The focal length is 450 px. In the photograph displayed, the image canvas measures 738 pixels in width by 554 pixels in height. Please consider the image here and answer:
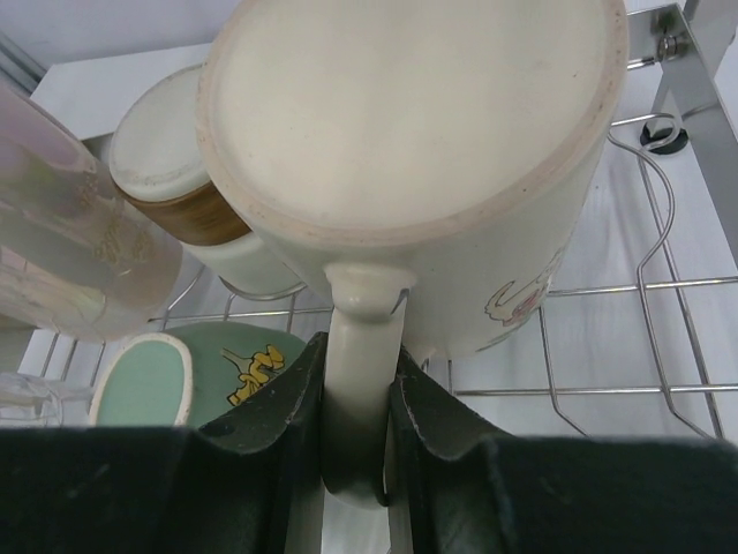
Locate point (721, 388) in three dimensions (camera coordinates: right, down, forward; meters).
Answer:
(0.148, 0.045, 0.188)

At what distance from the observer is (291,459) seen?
2.83 inches

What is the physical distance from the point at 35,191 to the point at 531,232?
0.20 meters

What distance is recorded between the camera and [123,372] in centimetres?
15.5

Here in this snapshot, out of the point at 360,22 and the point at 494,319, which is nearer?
the point at 360,22

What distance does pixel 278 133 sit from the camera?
106 millimetres

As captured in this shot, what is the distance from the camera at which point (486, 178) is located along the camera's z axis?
0.09 meters

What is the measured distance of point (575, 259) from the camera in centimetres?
23.5

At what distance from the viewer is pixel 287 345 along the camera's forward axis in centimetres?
18.6

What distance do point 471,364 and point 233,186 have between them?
16.1 centimetres

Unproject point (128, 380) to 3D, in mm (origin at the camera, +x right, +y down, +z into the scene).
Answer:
(-82, 34, 153)

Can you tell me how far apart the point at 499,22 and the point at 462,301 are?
68 mm

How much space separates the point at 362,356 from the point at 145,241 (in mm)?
177

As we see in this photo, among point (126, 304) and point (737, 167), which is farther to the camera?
point (126, 304)

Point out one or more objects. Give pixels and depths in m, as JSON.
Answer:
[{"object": "pink cup", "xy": [70, 253], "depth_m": 0.205}, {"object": "green mug", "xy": [236, 365], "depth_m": 0.160}, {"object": "cream mug", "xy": [415, 137], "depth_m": 0.099}, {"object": "brown-banded white cup", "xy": [174, 161], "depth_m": 0.157}]

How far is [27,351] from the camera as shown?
33.4 centimetres

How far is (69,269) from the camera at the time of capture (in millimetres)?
208

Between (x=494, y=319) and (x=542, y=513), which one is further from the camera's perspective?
(x=494, y=319)
